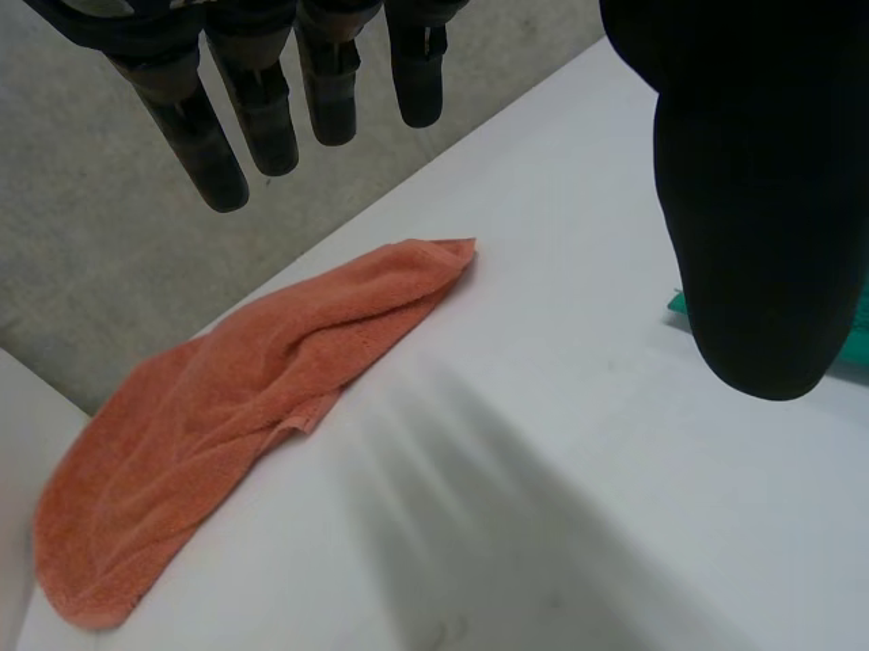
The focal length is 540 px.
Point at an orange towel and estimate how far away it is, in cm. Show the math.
Location: (232, 408)
Opposite edges: (40, 584), (374, 249)
Apparent size = sqrt((374 - 40)^2 + (584 - 249)^2) = 473 px
Physical size ≈ 33.7 cm
Distance from the camera = focal length * physical size / apparent size = 540 * 33.7 / 473 = 38.5 cm
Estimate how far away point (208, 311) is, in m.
0.689
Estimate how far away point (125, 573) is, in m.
0.325
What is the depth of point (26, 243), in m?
0.586
